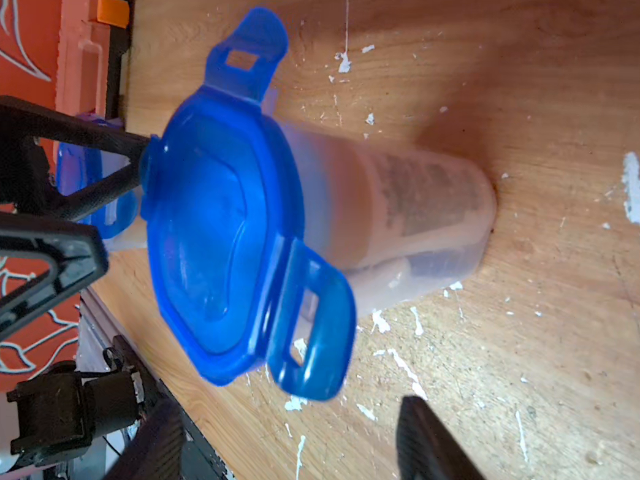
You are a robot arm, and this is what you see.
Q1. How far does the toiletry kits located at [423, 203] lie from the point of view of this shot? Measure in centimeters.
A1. Approx. 16.6 centimeters.

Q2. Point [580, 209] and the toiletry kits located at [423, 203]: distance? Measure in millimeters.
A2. Approx. 74 millimeters.

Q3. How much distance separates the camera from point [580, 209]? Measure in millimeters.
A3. Approx. 186 millimeters.

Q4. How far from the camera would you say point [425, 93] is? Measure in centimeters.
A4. Approx. 23.3 centimeters.

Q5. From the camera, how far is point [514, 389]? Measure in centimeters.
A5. Approx. 21.4 centimeters.

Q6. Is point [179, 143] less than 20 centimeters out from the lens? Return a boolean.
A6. True

